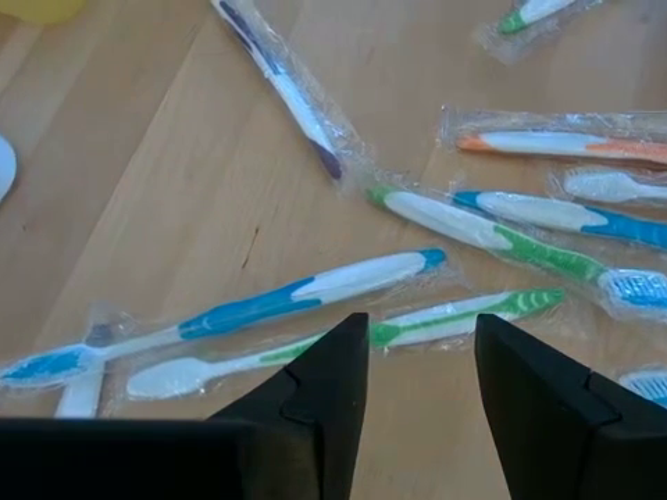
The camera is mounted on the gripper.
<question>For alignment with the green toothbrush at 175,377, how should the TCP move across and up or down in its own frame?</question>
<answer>left by 9.1cm; down by 5.1cm</answer>
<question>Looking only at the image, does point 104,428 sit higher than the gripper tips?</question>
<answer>no</answer>
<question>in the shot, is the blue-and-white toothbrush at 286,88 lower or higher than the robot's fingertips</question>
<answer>higher</answer>
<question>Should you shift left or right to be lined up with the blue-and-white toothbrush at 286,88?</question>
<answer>left</answer>
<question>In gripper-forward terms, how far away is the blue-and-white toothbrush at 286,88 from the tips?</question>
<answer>14.2cm</answer>
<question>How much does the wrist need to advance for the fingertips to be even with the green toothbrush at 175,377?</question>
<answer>5.4cm</answer>
